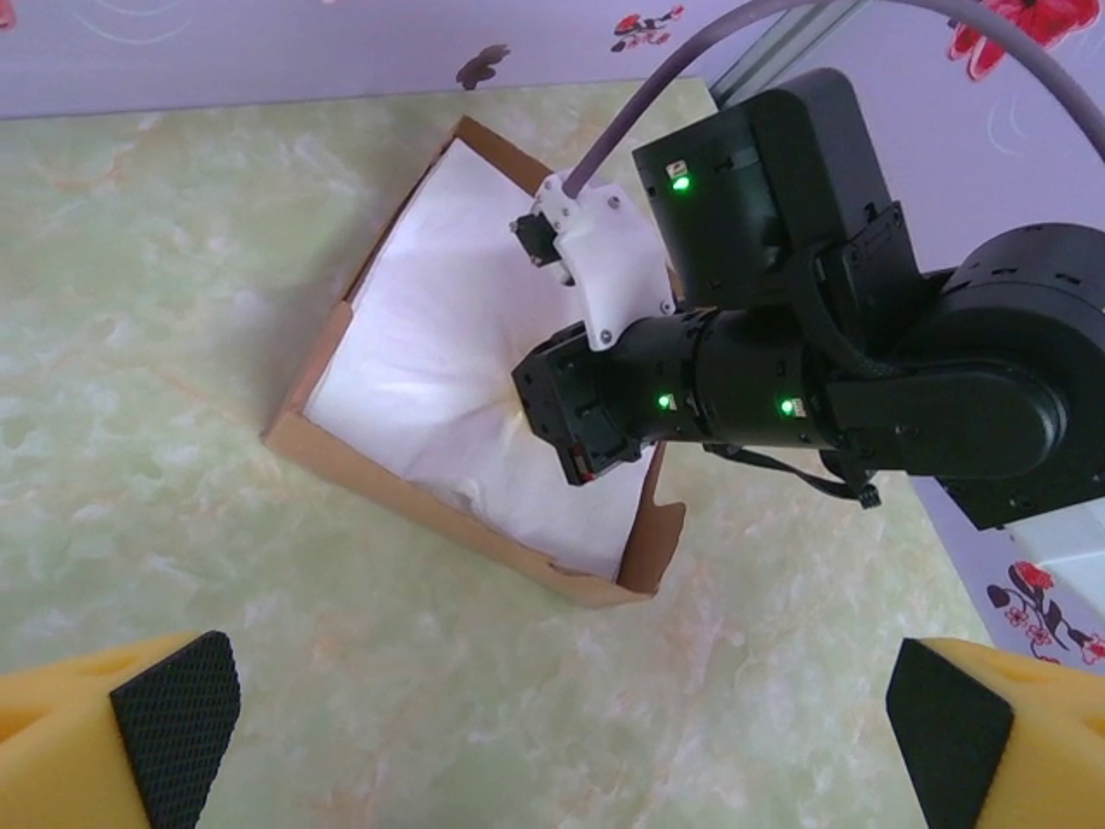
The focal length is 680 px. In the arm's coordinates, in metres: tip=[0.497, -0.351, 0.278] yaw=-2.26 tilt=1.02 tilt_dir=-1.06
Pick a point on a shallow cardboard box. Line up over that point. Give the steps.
Shallow cardboard box: at (454, 518)
Going straight down, the gripper lands at: (266, 675)
Offset right in the picture ≈ 0.065 m
Offset up in the picture ≈ 0.070 m
Picture right, in the arm's axes = (cos(yaw), sin(yaw)) = (cos(-2.26), sin(-2.26)) = (-0.636, -0.772)
Picture up, in the arm's axes = (-sin(yaw), cos(yaw)) = (0.772, -0.636)
Move = offset right × picture right + offset up × picture up = 0.065 × (-0.636, -0.772) + 0.070 × (0.772, -0.636) = (0.013, -0.095) m
Goal = tip + move = (0.497, -0.351) + (0.013, -0.095) = (0.510, -0.446) m
Length of the move = √(0.013² + (-0.095)²) = 0.096 m
Already lined up (within 0.02 m)? 0.096 ≥ 0.02, so no
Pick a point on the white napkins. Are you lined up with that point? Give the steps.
White napkins: at (430, 361)
Going straight down, the gripper lands at: (266, 675)
Offset right in the picture ≈ 0.052 m
Offset up in the picture ≈ 0.159 m
Picture right, in the arm's axes = (cos(yaw), sin(yaw)) = (cos(-2.26), sin(-2.26)) = (-0.636, -0.772)
Picture up, in the arm's axes = (-sin(yaw), cos(yaw)) = (0.772, -0.636)
Move = offset right × picture right + offset up × picture up = 0.052 × (-0.636, -0.772) + 0.159 × (0.772, -0.636) = (0.090, -0.141) m
Goal = tip + move = (0.497, -0.351) + (0.090, -0.141) = (0.587, -0.492) m
Length of the move = √(0.090² + (-0.141)²) = 0.167 m
Lined up (within 0.02 m)? 0.167 ≥ 0.02, so no
